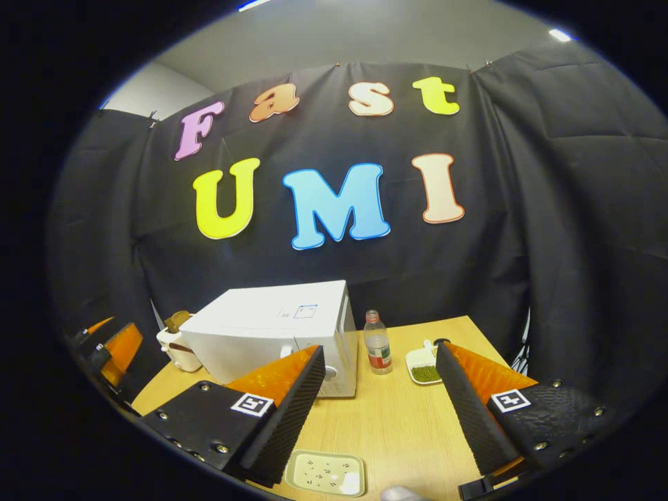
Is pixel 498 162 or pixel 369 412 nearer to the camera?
pixel 369 412

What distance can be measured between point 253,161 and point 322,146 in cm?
27.0

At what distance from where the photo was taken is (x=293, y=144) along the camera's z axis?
0.745 m

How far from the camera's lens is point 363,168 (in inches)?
28.90

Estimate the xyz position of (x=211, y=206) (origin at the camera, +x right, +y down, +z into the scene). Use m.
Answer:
(-0.503, -0.197, 0.784)

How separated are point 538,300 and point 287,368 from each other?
0.852 m

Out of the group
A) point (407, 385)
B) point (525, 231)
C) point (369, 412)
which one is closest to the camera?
point (369, 412)

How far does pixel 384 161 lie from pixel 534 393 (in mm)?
818

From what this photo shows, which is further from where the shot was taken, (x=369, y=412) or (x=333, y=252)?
(x=333, y=252)

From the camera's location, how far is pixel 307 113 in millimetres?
732

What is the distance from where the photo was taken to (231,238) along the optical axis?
0.795m

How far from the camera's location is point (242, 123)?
753mm

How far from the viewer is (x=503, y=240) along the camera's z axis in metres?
0.631

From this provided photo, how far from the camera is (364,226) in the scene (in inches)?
29.43

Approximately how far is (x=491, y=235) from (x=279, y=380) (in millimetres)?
822

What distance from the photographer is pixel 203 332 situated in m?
0.411

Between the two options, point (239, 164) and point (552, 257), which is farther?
point (239, 164)

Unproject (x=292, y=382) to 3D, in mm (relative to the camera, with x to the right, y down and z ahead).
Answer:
(-25, 76, 96)

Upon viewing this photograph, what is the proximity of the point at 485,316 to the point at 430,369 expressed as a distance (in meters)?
0.403

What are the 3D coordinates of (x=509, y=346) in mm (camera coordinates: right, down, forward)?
(700, 464, 629)

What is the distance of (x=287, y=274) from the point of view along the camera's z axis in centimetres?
79.0

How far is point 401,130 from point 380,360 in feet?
2.891

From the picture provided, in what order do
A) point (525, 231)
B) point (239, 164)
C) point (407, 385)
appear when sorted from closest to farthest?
point (407, 385), point (525, 231), point (239, 164)
